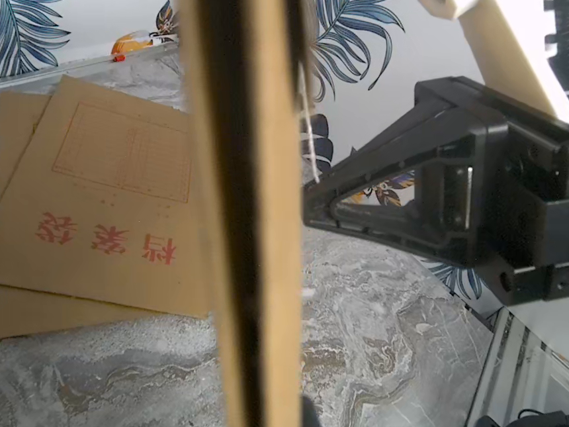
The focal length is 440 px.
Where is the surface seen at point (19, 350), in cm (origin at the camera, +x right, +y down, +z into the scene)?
(-24.2, 11.5, 42.0)

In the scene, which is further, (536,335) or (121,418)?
(536,335)

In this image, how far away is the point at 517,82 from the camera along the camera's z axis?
191 millimetres

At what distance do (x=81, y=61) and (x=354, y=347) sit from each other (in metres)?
0.576

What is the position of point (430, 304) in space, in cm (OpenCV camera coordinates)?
(21.7, 12.4, 67.6)

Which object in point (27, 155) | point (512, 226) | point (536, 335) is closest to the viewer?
point (512, 226)

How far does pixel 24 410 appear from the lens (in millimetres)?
395

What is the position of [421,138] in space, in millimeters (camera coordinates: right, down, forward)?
(61, -32, 196)

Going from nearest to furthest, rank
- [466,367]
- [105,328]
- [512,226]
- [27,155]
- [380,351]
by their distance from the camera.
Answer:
[512,226] < [105,328] < [27,155] < [380,351] < [466,367]

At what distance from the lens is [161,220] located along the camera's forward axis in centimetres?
55.9

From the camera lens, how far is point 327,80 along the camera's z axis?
76.3cm

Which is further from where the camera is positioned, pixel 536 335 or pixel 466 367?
pixel 536 335

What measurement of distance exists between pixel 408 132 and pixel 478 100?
37 millimetres

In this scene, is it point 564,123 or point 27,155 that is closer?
point 564,123

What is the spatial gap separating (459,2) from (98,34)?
679 mm

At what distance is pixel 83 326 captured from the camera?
0.450m

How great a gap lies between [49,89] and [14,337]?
13.95 inches

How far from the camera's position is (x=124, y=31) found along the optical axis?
2.422 feet

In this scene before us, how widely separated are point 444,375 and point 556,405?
188mm

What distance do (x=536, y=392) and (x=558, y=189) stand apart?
59.2cm

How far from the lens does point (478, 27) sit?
0.609ft

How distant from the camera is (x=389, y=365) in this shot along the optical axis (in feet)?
1.904

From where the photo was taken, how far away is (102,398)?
424 millimetres
